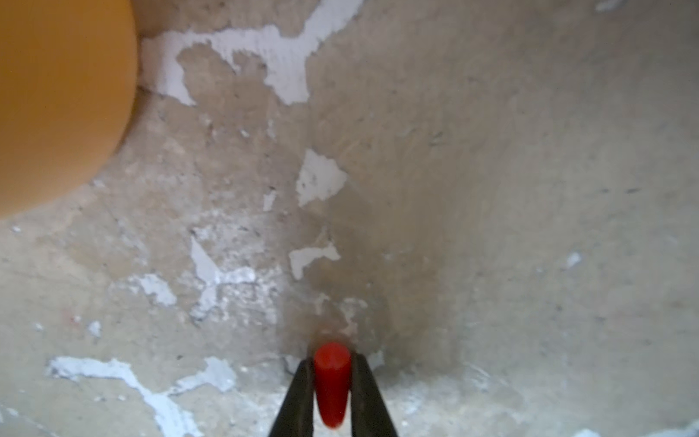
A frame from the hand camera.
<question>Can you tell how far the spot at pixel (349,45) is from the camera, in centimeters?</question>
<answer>7.2</answer>
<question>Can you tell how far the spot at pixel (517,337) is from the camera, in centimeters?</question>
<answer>9.4</answer>
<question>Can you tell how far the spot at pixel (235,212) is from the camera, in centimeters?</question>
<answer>8.4</answer>
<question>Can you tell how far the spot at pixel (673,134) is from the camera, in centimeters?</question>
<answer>7.8</answer>
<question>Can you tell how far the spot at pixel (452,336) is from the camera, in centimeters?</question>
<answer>9.5</answer>
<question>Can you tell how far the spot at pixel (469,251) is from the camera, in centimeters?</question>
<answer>8.7</answer>
